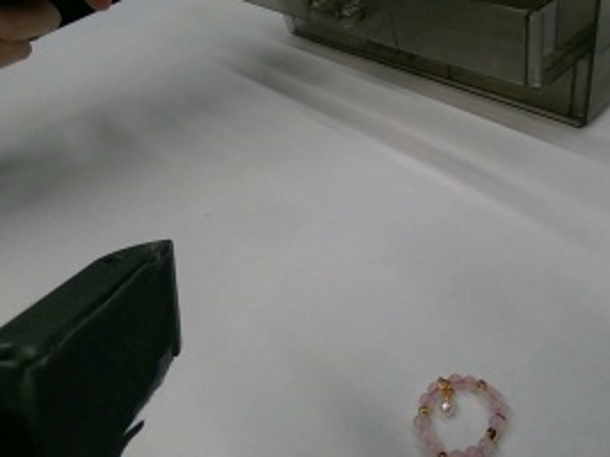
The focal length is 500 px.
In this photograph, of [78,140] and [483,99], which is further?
[78,140]

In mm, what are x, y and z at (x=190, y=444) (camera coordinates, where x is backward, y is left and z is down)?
(-169, 37, 71)

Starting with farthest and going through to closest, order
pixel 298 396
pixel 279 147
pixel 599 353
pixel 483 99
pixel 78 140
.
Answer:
pixel 78 140 > pixel 279 147 > pixel 483 99 > pixel 298 396 > pixel 599 353

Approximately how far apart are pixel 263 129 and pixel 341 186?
0.260 ft

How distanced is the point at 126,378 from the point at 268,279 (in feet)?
0.432

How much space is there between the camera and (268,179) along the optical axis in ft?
0.840

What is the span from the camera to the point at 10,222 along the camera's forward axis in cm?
30.3

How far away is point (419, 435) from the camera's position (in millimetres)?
145

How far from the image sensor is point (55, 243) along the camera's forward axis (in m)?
0.276

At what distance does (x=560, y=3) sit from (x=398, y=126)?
9.6cm

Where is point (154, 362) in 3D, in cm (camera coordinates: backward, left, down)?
(-8.5, 2.4, 2.2)

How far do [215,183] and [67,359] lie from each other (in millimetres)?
207

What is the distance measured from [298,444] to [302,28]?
290 millimetres

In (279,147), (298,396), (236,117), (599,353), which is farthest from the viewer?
(236,117)

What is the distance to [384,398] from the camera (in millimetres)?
157

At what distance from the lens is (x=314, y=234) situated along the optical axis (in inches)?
8.61

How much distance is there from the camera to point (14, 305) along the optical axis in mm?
249

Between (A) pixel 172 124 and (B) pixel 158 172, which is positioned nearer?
(B) pixel 158 172

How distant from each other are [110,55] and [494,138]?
0.359 m

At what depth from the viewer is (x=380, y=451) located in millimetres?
146

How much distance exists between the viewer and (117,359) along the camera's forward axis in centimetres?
7.5

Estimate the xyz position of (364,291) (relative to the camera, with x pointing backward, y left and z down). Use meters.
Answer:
(-0.188, -0.023, 0.024)

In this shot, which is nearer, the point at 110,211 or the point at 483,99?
the point at 483,99
